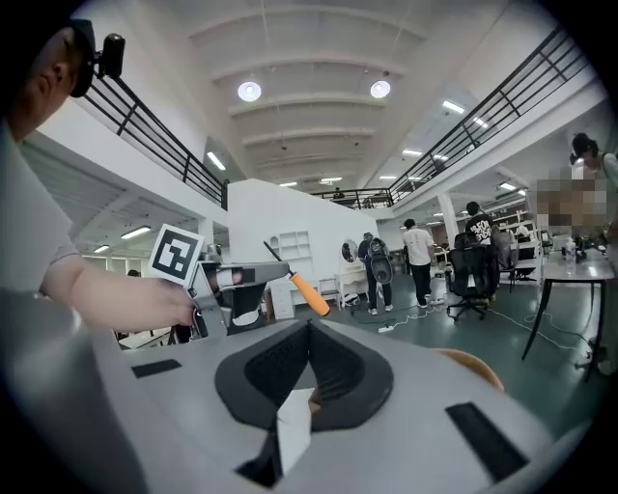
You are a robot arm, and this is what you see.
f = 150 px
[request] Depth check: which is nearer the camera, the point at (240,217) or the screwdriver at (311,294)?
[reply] The screwdriver at (311,294) is the nearer one.
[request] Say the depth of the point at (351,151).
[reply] 20.4 feet from the camera.
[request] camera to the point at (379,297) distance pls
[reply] I'd say 10.2 feet.
